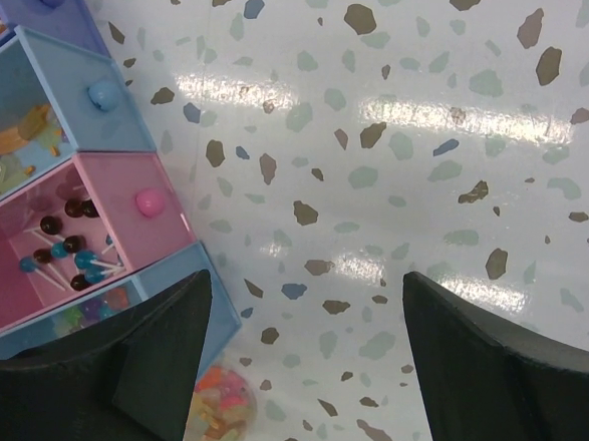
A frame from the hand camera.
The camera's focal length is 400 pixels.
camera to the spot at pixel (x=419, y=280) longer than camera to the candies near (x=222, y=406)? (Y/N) N.
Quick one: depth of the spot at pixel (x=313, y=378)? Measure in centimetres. That's 29.1 centimetres.
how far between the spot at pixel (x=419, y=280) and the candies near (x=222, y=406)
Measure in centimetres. roughly 22.4 centimetres
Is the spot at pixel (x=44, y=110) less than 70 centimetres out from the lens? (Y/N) Y.
